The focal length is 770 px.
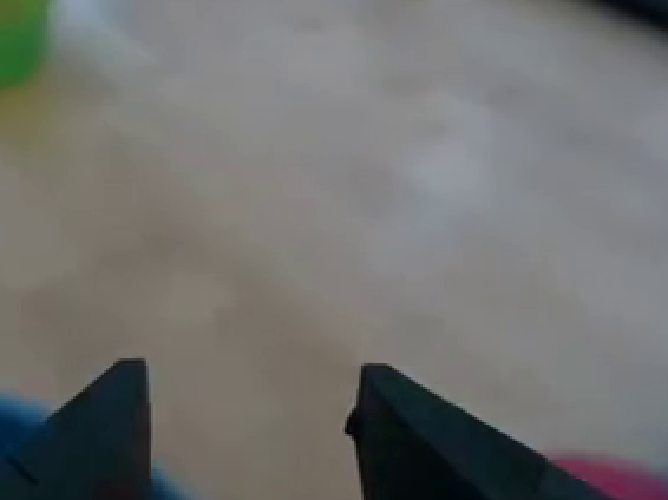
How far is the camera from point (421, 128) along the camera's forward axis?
18.38 inches

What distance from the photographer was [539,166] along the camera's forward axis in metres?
0.45

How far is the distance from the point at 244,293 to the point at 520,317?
4.81 inches

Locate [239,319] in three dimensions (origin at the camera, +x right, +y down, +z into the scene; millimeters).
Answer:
(-42, 31, 336)

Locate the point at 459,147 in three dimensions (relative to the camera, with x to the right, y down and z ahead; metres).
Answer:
(0.067, -0.057, 0.456)

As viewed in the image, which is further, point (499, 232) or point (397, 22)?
point (397, 22)

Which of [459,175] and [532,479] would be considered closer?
[532,479]

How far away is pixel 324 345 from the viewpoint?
332mm

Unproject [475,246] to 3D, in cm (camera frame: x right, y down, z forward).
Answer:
(6.6, -0.1, 39.4)

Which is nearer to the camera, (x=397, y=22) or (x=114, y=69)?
(x=114, y=69)

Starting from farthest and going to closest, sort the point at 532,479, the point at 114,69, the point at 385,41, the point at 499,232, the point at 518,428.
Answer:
the point at 385,41 → the point at 114,69 → the point at 499,232 → the point at 518,428 → the point at 532,479

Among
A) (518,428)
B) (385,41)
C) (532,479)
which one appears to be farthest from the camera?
(385,41)

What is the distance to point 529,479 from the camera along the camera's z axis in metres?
0.07

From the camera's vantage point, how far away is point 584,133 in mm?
481

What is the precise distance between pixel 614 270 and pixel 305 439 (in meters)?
0.18

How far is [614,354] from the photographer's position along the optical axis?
1.157 ft

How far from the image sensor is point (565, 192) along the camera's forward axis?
437mm

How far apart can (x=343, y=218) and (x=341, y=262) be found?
3.3cm

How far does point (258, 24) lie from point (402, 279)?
0.854ft

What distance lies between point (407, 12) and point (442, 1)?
35 millimetres

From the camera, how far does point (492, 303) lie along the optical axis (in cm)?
36.6

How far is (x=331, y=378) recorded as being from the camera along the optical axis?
1.046 ft

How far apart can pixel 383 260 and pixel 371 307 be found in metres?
0.03
